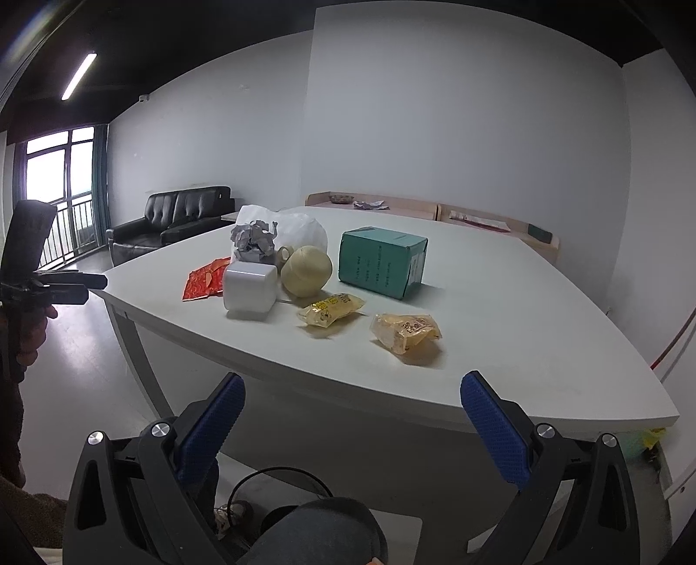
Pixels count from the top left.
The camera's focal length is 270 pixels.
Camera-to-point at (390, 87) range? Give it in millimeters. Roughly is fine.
1403 mm

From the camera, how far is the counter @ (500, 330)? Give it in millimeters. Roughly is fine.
307 mm

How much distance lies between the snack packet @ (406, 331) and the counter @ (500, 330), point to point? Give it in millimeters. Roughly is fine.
157 mm

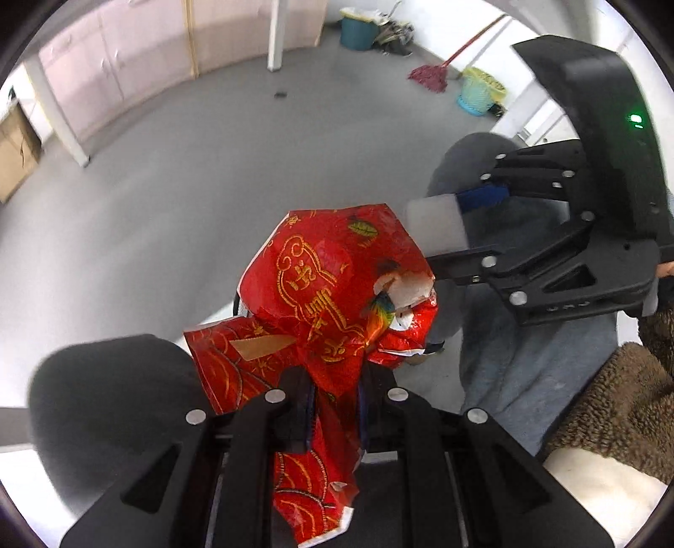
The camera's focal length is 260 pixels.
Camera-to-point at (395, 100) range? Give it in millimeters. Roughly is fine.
1066 mm

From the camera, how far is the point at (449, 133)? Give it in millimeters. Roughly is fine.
1054 mm

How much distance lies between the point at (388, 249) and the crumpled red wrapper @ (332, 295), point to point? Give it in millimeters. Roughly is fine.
29 mm

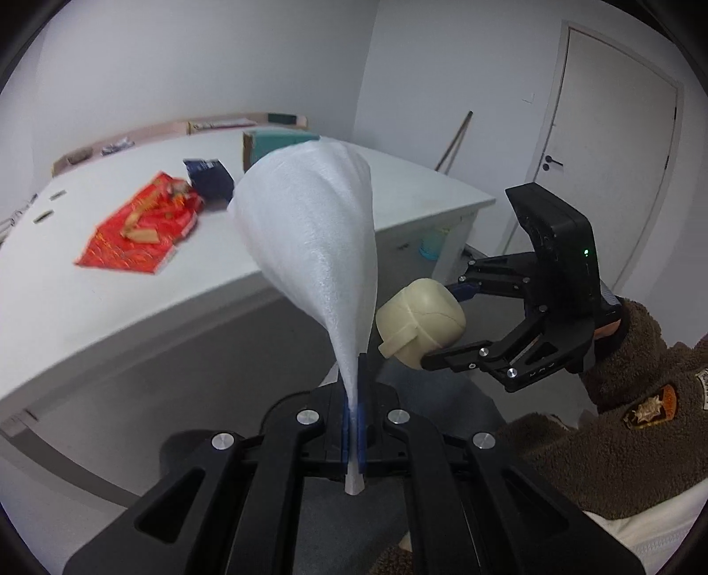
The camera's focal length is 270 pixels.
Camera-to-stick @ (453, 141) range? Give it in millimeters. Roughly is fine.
1642 mm

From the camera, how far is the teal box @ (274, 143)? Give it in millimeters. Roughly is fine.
324 mm

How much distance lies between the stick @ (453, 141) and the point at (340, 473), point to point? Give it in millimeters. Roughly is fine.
2060 mm

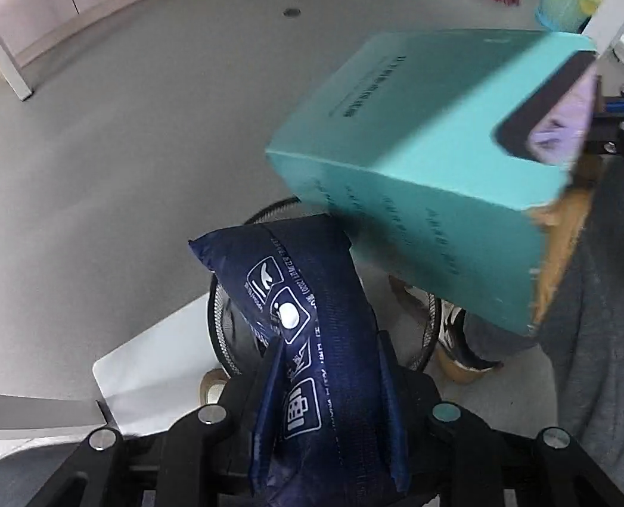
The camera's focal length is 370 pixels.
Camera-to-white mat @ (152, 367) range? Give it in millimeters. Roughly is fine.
520 mm

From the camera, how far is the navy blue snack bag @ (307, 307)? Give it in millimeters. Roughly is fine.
109 mm

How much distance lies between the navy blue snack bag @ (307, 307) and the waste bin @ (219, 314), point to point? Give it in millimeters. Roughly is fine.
238 mm

